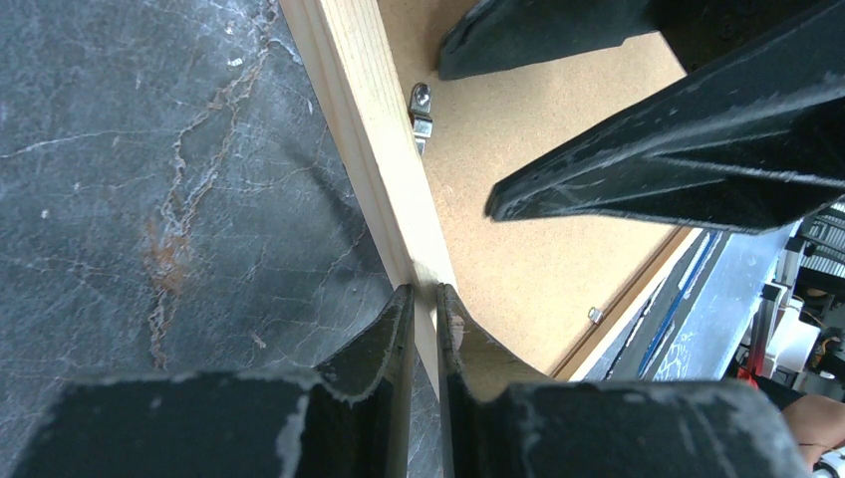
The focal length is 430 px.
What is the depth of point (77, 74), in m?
0.085
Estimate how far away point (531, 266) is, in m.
0.205
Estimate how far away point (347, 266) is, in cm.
14.5
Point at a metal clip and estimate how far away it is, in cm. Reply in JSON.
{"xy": [421, 94], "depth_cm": 13.5}
